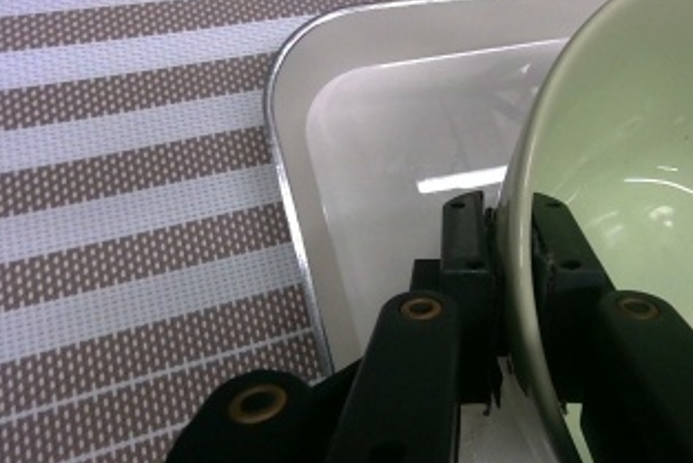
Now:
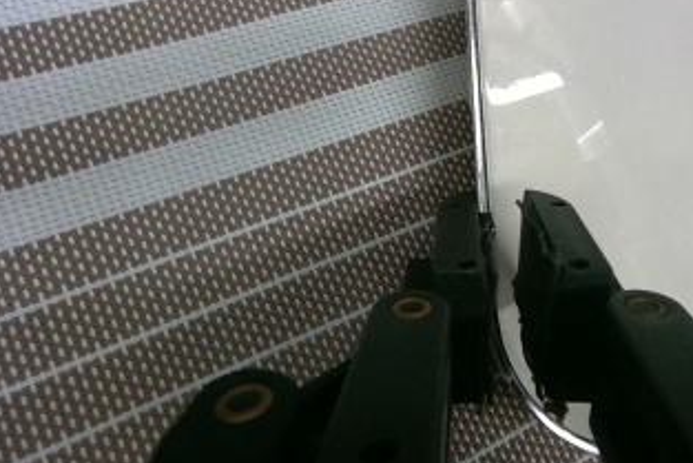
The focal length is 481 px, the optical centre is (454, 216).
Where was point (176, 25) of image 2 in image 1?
[106, 184]
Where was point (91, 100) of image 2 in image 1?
[11, 253]
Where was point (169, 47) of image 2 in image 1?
[95, 205]
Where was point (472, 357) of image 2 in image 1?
on the gripper
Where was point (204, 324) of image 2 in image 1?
out of view
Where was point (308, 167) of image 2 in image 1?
[198, 326]
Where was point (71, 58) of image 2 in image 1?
[4, 213]
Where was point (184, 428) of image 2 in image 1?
on the gripper
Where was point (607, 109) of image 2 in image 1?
hidden
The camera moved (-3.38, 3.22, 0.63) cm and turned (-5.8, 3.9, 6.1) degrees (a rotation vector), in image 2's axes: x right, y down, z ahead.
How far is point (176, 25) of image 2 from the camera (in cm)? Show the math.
Match in image 1: (106, 184)
Lens distortion: small
With the camera's turn undone = (106, 184) rotated by (5.8, -3.9, -6.1) degrees = (46, 173)
Shift in y = 173 − 25 = 148 px
Pixels from centre = 173 − 216 = -43 px
Depth = (focal length × move down − pixels from centre × move ahead) ÷ shift = (481 × 3.22 − (-43) × 0.63) ÷ 148 = (1548.82 − (-27.09)) ÷ 148 = 1575.91 ÷ 148 = 10.6 cm
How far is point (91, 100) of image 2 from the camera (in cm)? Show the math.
Match in image 1: (11, 253)
Lens distortion: small
With the camera's turn undone = (11, 253) rotated by (5.8, -3.9, -6.1) degrees = (-45, 257)
Shift in y = 257 − 100 = 157 px
Pixels from centre = 257 − 216 = 41 px
Depth = (focal length × move down − pixels from centre × move ahead) ÷ shift = (481 × 3.22 − 41 × 0.63) ÷ 157 = (1548.82 − 25.83) ÷ 157 = 1522.99 ÷ 157 = 9.7 cm
